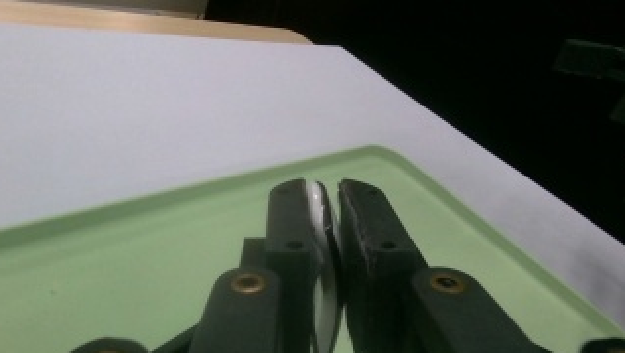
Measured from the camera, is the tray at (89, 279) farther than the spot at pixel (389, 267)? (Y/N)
Y

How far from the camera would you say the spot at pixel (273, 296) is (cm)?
Somewhere near 6.7 centimeters.

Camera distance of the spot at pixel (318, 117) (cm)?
44.0 centimeters, roughly.

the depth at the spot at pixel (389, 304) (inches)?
It's 3.1 inches away.

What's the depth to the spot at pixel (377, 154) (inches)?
The spot at pixel (377, 154) sits about 16.3 inches away.

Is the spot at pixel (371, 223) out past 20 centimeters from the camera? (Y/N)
N

